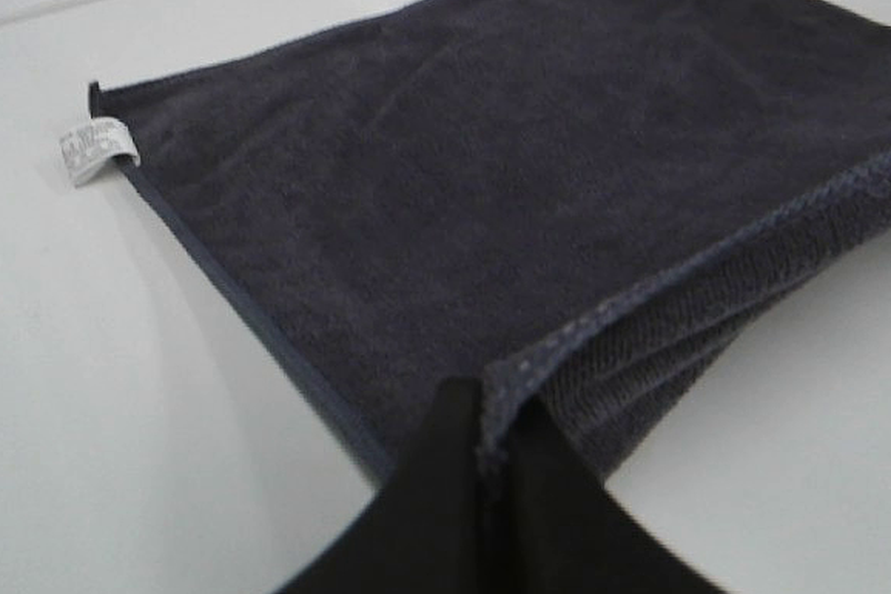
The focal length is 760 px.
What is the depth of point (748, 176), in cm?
28.5
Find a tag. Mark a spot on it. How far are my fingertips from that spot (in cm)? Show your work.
Where the fingertips would meet: pixel (480, 433), depth ≈ 12.1 cm
Tag: pixel (85, 148), depth ≈ 29.3 cm
Forward = object depth - fingertip depth = 29.3 - 12.1 = 17.2 cm
Right of the fingertips ≈ -15.1 cm
Down from the fingertips ≈ -6.4 cm
Total distance = sqrt(forward^2 + right^2 + down^2) = sqrt(17.2^2 + (-15.1)^2 + (-6.4)^2) = 23.8 cm
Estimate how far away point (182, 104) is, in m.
0.326
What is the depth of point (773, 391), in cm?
22.3
